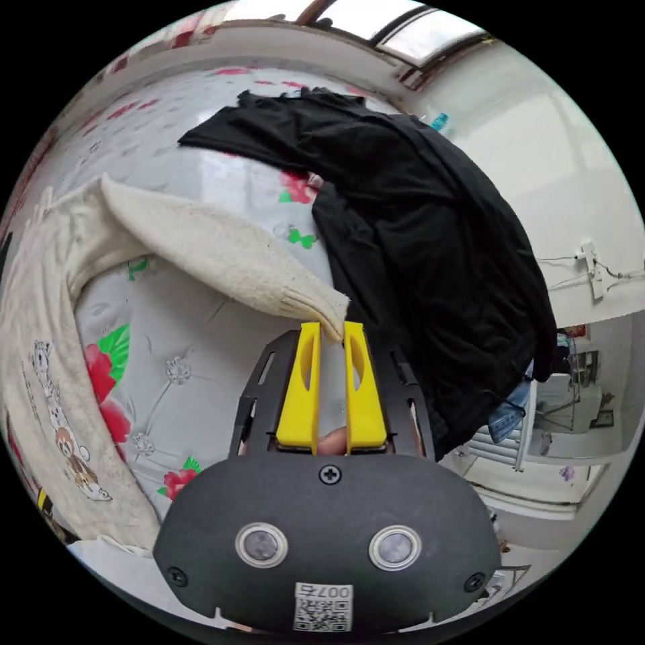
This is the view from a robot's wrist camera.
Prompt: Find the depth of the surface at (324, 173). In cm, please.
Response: 35.2 cm

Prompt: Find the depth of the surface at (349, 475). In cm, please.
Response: 4.3 cm

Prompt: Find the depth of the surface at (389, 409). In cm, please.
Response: 6.7 cm

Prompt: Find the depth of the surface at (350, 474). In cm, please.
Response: 4.4 cm

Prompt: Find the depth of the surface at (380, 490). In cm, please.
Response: 3.9 cm

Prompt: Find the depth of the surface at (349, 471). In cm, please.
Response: 4.4 cm

